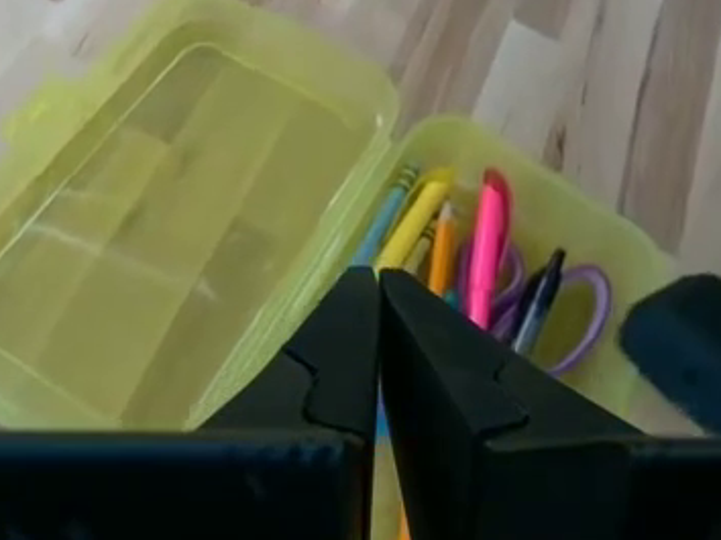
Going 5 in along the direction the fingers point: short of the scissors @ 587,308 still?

yep

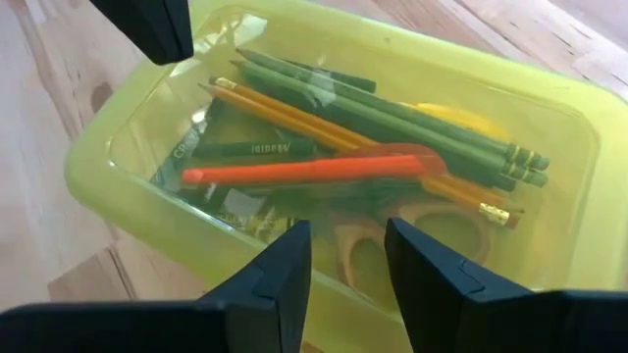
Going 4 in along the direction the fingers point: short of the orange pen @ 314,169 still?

nope

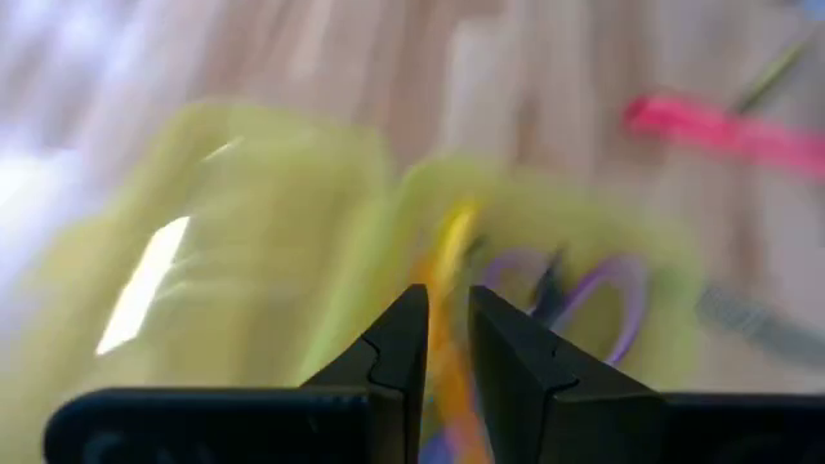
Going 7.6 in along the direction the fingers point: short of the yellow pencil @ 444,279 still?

nope

